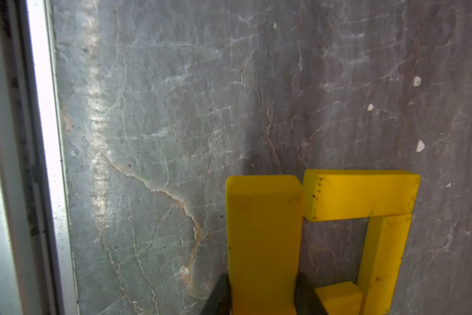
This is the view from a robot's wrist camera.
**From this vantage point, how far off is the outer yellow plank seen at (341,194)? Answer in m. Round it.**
0.13 m

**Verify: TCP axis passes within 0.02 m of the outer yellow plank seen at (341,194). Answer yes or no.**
no

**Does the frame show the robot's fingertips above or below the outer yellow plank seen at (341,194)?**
below

